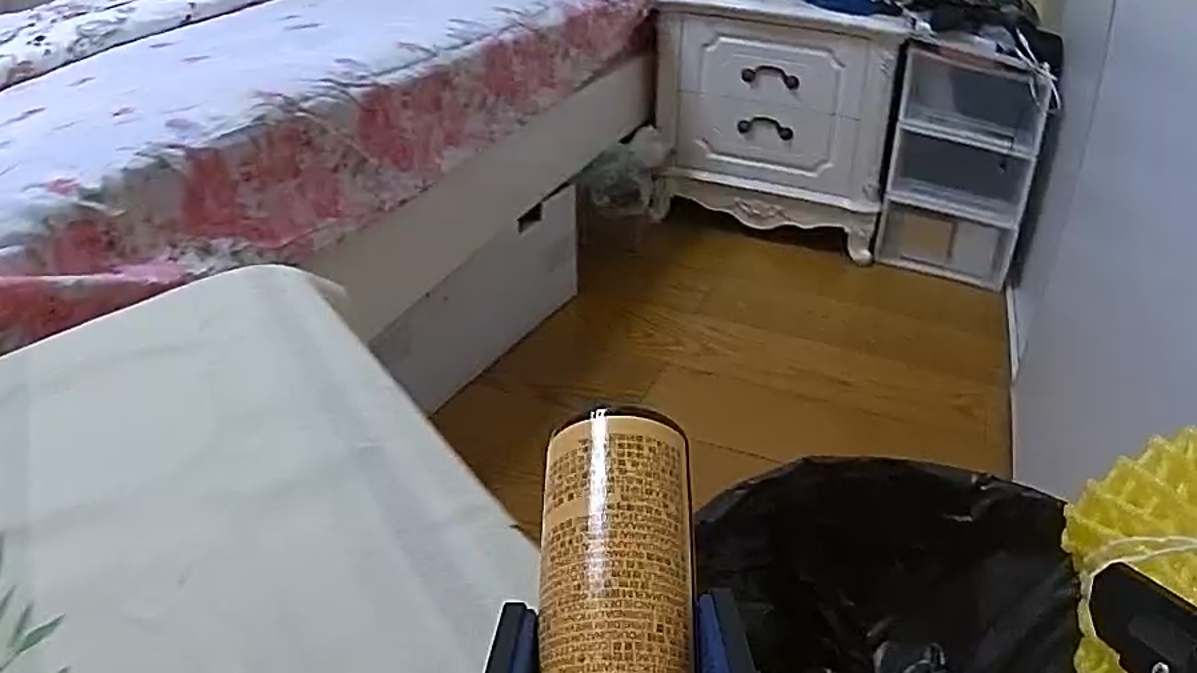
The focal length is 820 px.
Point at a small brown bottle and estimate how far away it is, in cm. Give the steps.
Position in the image: (612, 571)
Edge pixels: (536, 645), (695, 645)
Size in pixels = 695 − 536 = 159 px
True size ≈ 2.1 cm
Depth = focal length × true size / size in pixels = 820 × 2.1 / 159 = 10.8 cm
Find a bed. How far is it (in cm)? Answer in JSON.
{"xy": [179, 117], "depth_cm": 71.4}
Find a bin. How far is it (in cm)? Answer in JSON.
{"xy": [872, 544], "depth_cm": 38.6}
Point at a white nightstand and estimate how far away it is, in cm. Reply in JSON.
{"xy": [779, 104], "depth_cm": 164.8}
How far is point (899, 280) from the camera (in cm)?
174.3
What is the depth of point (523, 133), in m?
1.281
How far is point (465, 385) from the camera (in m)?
1.384
